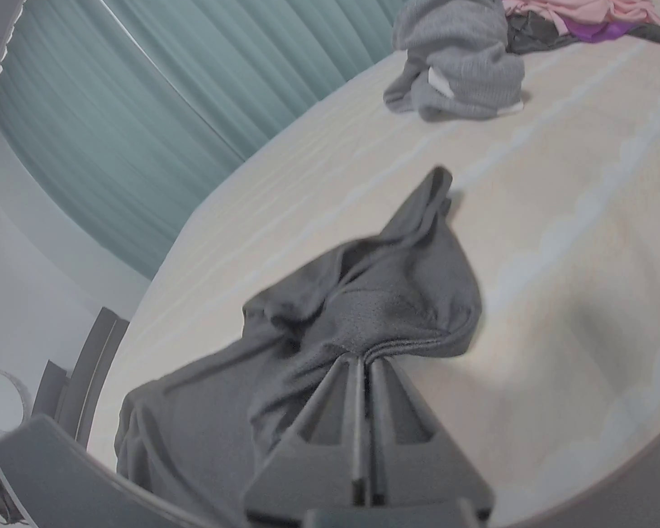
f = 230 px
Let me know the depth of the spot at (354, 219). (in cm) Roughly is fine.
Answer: Roughly 19 centimeters from the viewpoint.
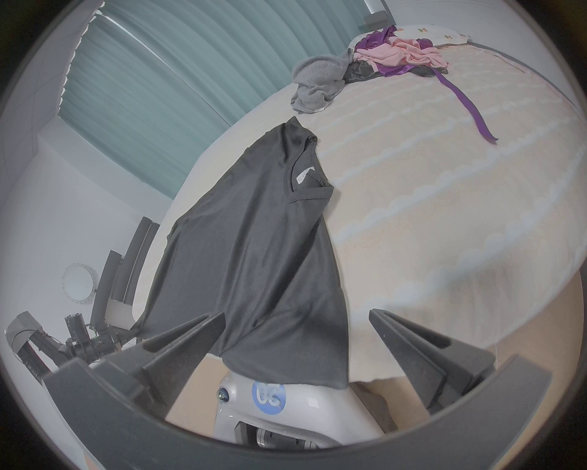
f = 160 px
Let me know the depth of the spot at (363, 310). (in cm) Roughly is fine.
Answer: Roughly 11 centimeters from the viewpoint.
